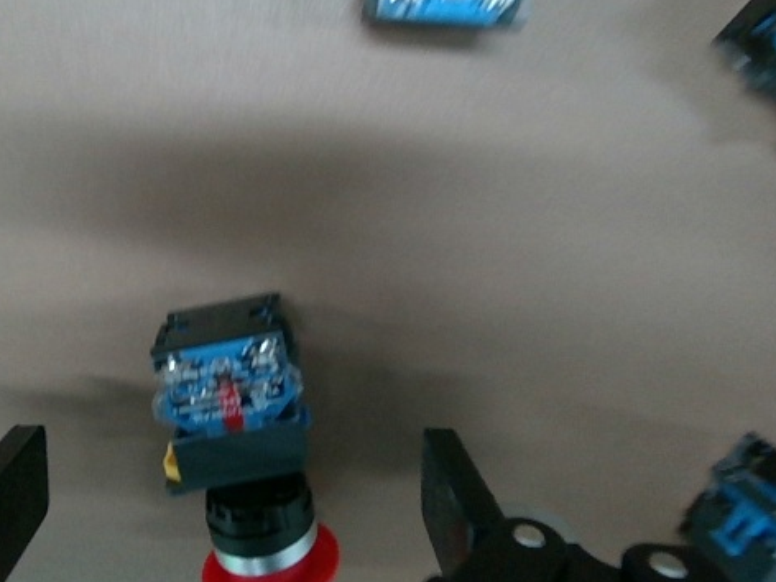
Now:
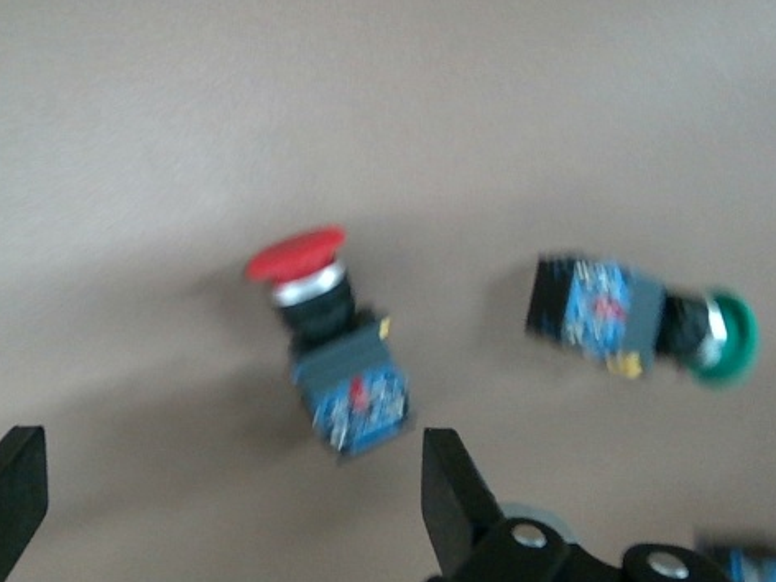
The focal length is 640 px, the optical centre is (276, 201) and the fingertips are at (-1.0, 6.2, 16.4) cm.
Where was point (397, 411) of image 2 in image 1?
[502, 0]
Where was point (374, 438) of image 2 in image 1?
[452, 18]
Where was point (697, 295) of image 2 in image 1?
out of view
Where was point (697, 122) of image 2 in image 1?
out of view
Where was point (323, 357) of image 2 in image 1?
out of view
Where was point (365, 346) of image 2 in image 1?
out of view
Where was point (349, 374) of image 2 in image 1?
out of view
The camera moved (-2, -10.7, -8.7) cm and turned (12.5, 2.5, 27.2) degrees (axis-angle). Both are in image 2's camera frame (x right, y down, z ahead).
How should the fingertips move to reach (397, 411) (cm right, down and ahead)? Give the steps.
In image 1: (502, 0)
Lens distortion: small
Corrected for the turn = (502, 0) rotated by (-12.5, -2.5, -27.2) degrees = (383, 74)
Disparity in y = 74 − 411 = -337 px
Pixels from centre = 74 − 201 = -127 px
Depth = (focal length × move down − pixels from centre × move ahead) / disparity = (640 × (-10.7) − (-127) × (-8.7)) / (-337) = (-6848 − 1104.9) / (-337) = -7952.9 / (-337) = 23.6 cm
Right of the camera = (x − centre x) × depth / focal length = (397 − 276) × 23.6 / 640 = 4.5 cm
Down from the camera = (y − centre y) × depth / focal length = (411 − 201) × 23.6 / 640 = 7.7 cm
Offset = (right, down, depth) − fingertips = (4.5, 7.7, 23.6) − (-1.0, 6.2, 16.4) = (5.5, 1.5, 7.2) cm
Would closing now pinch that exact spot? no
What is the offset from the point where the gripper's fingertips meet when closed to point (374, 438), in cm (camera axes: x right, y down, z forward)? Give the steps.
In image 1: (452, 18)
Lens distortion: small
Corrected for the turn = (452, 18) rotated by (-12.5, -2.5, -27.2) degrees = (350, 109)
Disparity in y = 109 − 438 = -329 px
Pixels from centre = 109 − 201 = -92 px
Depth = (focal length × move down − pixels from centre × move ahead) / disparity = (640 × (-10.7) − (-92) × (-8.7)) / (-329) = (-6848 − 800.4) / (-329) = -7648.4 / (-329) = 23.2 cm
Right of the camera = (x − centre x) × depth / focal length = (374 − 276) × 23.2 / 640 = 3.6 cm
Down from the camera = (y − centre y) × depth / focal length = (438 − 201) × 23.2 / 640 = 8.6 cm
Offset = (right, down, depth) − fingertips = (3.6, 8.6, 23.2) − (-1.0, 6.2, 16.4) = (4.6, 2.4, 6.8) cm
Would closing now pinch that exact spot? no
